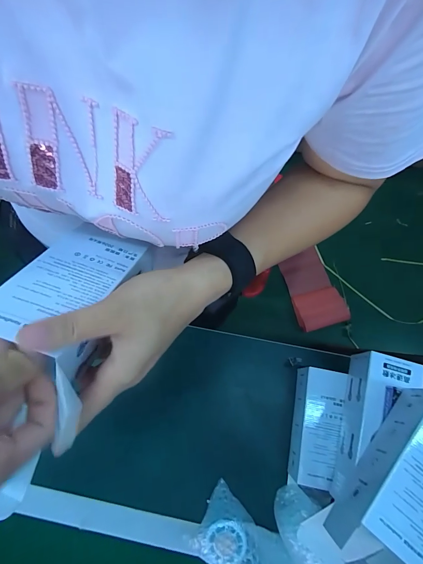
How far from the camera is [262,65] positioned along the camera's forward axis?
138 millimetres

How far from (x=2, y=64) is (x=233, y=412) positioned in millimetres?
534

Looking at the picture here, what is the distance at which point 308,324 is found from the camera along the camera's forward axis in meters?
1.246

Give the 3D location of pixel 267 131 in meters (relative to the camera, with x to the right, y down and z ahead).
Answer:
(0.029, -0.079, 0.161)

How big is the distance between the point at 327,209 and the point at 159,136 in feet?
0.662

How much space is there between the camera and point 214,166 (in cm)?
16.4

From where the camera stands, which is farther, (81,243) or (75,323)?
(81,243)

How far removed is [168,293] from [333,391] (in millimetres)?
374

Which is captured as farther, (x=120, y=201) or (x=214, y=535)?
(x=214, y=535)

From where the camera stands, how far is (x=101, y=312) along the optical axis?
198 millimetres

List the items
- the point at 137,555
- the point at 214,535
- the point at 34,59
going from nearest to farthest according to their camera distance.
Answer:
the point at 34,59 → the point at 214,535 → the point at 137,555

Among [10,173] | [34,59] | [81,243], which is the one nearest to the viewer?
[34,59]

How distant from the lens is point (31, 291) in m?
0.224

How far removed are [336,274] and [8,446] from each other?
1340 millimetres

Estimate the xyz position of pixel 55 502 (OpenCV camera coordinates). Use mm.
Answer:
(-233, 328, 461)

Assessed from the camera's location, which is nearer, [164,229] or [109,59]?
[109,59]

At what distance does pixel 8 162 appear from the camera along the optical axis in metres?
0.172

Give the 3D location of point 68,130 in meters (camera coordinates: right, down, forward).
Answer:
(-0.078, -0.083, 0.169)

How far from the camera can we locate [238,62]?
0.442 ft

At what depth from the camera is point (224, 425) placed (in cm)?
53.5

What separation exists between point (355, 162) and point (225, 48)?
0.489 ft

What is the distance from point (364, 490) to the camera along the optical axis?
1.071 ft

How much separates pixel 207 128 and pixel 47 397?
191 mm
